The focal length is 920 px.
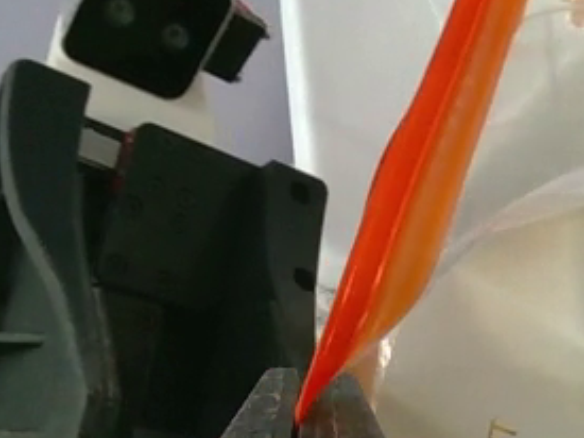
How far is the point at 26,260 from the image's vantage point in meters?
0.228

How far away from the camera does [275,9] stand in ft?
2.719

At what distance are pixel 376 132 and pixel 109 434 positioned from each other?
331 millimetres

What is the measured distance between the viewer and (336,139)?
18.18 inches

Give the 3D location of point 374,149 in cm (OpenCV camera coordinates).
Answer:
(4.3, -3.5, 47.1)

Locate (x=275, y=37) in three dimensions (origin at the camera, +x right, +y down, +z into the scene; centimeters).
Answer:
(-1.3, -16.1, 83.6)

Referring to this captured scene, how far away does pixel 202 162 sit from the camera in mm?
283

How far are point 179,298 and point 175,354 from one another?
0.016 metres

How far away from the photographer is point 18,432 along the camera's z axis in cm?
18.9

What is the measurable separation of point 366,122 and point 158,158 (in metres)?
0.225

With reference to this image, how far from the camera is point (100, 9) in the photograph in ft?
0.914

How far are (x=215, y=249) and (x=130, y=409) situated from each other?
0.053 metres

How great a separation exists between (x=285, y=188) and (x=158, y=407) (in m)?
0.074

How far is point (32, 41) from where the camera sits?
757mm

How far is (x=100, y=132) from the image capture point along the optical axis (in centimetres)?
27.4

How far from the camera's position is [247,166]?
291 millimetres

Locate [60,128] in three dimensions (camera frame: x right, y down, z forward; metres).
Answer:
(-0.059, -0.023, 0.244)
